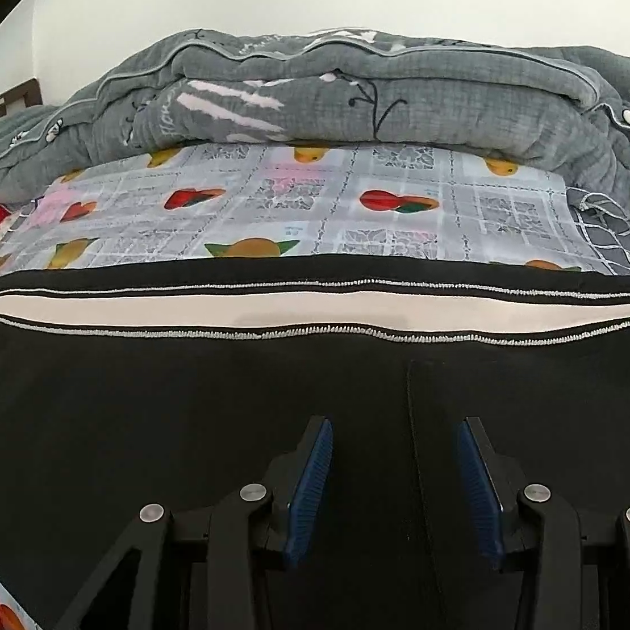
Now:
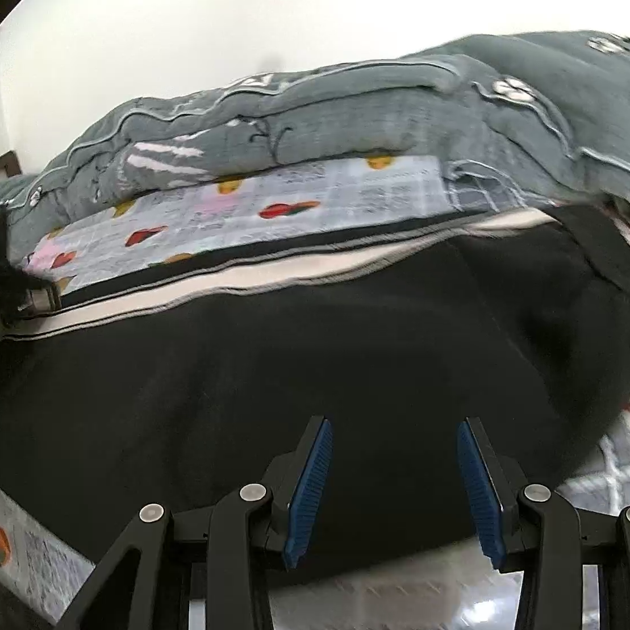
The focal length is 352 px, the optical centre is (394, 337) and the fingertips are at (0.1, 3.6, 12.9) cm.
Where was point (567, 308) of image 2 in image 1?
out of view
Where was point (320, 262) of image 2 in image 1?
[498, 312]
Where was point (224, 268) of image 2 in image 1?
[353, 288]
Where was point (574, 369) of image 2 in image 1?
out of view
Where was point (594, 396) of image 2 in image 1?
out of view
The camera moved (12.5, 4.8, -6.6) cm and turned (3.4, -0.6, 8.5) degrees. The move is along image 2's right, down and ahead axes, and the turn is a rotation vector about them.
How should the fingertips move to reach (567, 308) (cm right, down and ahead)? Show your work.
In image 1: out of view, so can't triangulate
Depth ≈ 17.4 cm
Right of the camera ≈ 9.4 cm
Down from the camera ≈ -1.6 cm
Offset = (right, down, depth) − fingertips = (9.4, -1.6, 17.4) − (0.1, 3.6, 12.9) = (9.3, -5.2, 4.5) cm
Between the fingers? no
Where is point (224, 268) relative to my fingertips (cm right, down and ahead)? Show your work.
In image 1: (353, 288)
Lens distortion: too large to triangulate
Depth ≈ 28.2 cm
Right of the camera ≈ -15.1 cm
Down from the camera ≈ -6.1 cm
Offset = (right, down, depth) − fingertips = (-15.1, -6.1, 28.2) − (0.1, 3.6, 12.9) = (-15.2, -9.7, 15.3) cm
Between the fingers? no
